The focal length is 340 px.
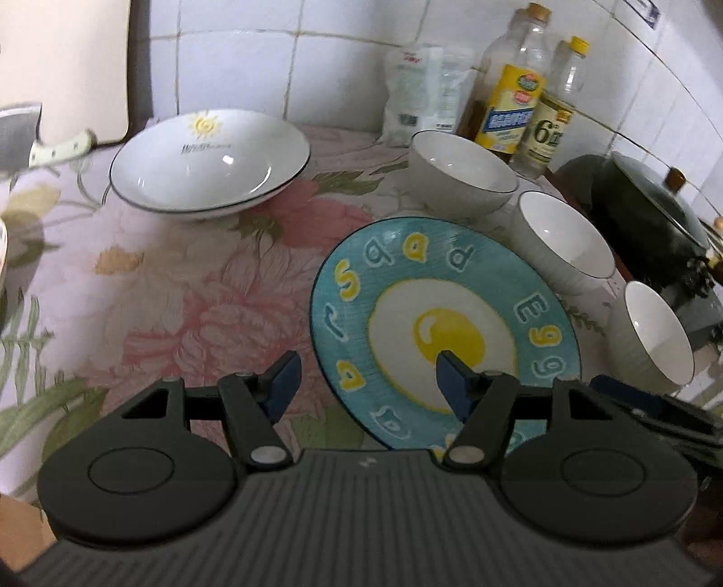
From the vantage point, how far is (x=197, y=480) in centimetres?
4.9

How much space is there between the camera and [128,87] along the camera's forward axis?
0.28 m

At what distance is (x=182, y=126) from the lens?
31.7 centimetres

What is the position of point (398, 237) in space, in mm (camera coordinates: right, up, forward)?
(27, 34, 267)

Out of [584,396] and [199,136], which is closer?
[584,396]

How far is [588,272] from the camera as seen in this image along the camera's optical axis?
28.8cm

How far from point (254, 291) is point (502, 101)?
0.39 metres

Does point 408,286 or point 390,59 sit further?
point 390,59

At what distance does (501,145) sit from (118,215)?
18.87 inches

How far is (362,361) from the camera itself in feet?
0.67

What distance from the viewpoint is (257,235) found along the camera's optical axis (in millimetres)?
268

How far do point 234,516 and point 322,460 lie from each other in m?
0.02

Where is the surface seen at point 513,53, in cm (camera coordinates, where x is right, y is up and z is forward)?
(19.8, 30.3, 34.3)

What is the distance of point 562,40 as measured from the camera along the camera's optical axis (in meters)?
0.35

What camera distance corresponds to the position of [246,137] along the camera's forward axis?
1.113 ft

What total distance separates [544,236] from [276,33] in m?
0.39

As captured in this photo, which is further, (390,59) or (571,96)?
(571,96)

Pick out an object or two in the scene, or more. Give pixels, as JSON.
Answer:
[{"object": "cleaver", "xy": [27, 136]}]
